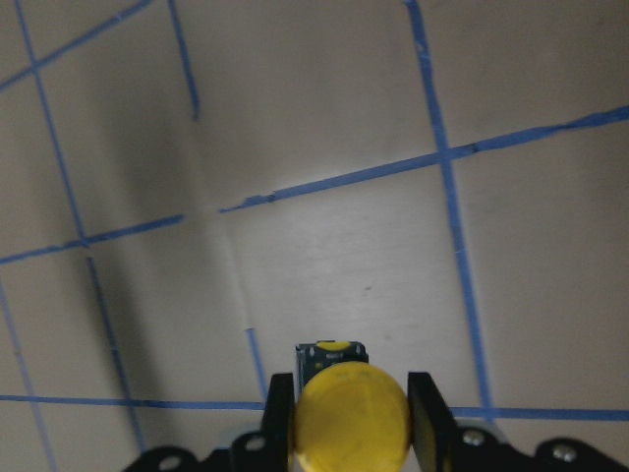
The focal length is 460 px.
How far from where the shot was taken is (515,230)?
379 millimetres

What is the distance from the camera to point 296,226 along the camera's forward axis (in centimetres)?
47.0

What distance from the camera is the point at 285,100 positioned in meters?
0.446

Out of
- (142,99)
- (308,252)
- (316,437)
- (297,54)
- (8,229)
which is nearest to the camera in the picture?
(316,437)

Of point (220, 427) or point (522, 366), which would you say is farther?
point (220, 427)

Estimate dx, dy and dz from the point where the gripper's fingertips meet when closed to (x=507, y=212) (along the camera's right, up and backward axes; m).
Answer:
(0.146, 0.077, -0.218)

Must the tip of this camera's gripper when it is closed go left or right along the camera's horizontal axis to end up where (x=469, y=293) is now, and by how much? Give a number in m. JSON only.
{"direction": "right", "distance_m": 0.124}

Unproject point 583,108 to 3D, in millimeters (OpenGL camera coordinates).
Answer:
(199, 95, -340)

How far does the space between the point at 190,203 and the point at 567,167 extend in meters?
0.381

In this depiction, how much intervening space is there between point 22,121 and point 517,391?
0.692 metres

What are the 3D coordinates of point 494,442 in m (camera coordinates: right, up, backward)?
(0.043, -0.050, -0.111)

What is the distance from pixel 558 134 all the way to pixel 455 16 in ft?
0.406

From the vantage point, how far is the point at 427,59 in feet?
1.250

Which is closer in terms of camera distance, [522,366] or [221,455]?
[221,455]

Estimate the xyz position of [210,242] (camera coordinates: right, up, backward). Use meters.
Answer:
(-0.121, -0.007, -0.525)

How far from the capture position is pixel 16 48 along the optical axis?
602 mm

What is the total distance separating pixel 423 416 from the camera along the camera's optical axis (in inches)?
5.29

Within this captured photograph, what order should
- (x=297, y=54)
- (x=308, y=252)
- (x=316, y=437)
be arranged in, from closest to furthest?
(x=316, y=437)
(x=297, y=54)
(x=308, y=252)

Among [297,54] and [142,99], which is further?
[142,99]

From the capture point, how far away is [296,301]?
0.490m

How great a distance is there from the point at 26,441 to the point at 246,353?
0.560 metres

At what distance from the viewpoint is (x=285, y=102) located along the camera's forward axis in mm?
447

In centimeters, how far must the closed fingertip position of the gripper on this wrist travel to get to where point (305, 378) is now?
1.9

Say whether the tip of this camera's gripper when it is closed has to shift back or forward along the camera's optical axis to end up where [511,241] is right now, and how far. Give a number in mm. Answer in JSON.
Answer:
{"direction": "forward", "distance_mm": 222}

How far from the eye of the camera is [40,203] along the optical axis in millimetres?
647

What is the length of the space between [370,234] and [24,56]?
521 millimetres

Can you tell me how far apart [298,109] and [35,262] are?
1.625 ft
